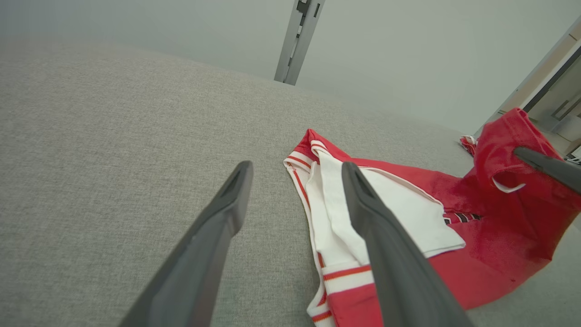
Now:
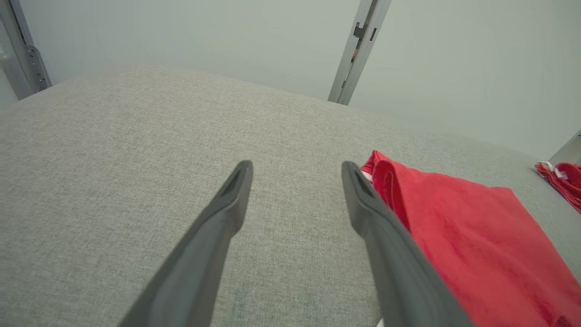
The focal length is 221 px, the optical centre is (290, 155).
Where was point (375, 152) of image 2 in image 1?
[309, 131]
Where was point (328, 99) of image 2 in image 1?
[274, 78]
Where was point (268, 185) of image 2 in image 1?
[187, 172]
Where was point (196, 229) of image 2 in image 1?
on the gripper
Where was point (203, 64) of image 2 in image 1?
[128, 36]
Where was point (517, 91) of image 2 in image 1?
[448, 71]
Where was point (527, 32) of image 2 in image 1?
[458, 15]
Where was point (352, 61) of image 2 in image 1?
[297, 37]
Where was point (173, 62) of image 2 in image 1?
[90, 34]
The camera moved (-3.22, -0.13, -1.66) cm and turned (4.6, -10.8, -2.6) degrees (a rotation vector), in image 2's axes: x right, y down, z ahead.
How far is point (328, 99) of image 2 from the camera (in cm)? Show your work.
Match in image 1: (274, 78)
Lens distortion: small
With the camera's turn undone = (274, 78) rotated by (-4.6, 10.8, 2.6) degrees = (319, 97)
Disparity in x = 319 - 328 = -9 px, too small to triangulate
Depth ≈ 75.0 cm
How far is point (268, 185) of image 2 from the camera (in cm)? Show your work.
Match in image 1: (187, 172)
Lens distortion: small
With the camera's turn undone = (187, 172) rotated by (-4.6, 10.8, 2.6) degrees = (233, 185)
Disparity in x = 233 - 268 = -35 px
Pixels from centre = 233 - 290 = -57 px
Depth = (focal length * move right - pixels from centre * move ahead) / disparity = (221 * (-3.22) - (-57) * (-1.66)) / (-35) = (-711.62 - 94.62) / (-35) = -806.24 / (-35) = 23.0 cm
